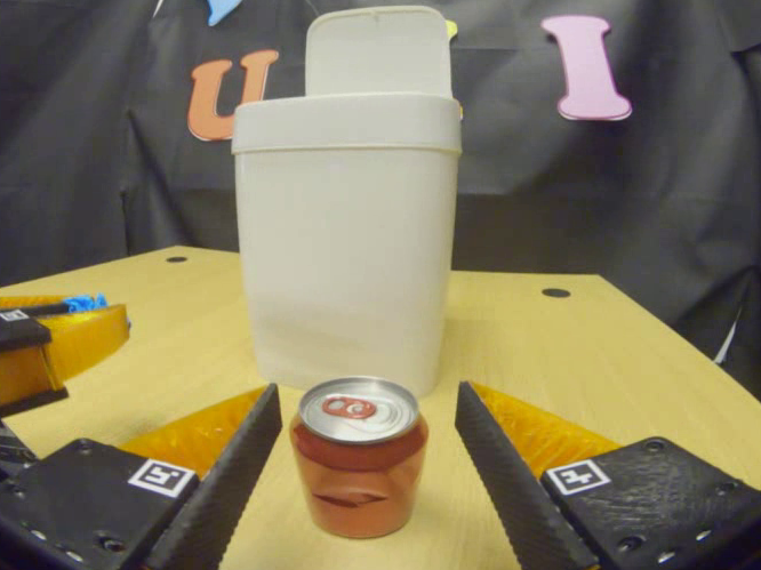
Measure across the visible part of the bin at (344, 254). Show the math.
Actual size ≈ 18.5 cm
Edges: (235, 202), (455, 202)
Size in pixels = 455 − 235 = 220 px
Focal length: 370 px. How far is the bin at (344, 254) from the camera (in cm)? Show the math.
Distance = focal length × actual size / size in pixels = 370 × 18.5 / 220 = 31.1 cm
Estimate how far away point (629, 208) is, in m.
0.625
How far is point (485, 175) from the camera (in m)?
0.718
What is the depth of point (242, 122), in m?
0.285
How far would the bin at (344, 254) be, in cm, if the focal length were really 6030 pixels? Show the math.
Distance = focal length × actual size / size in pixels = 6030 × 18.5 / 220 = 507.1 cm
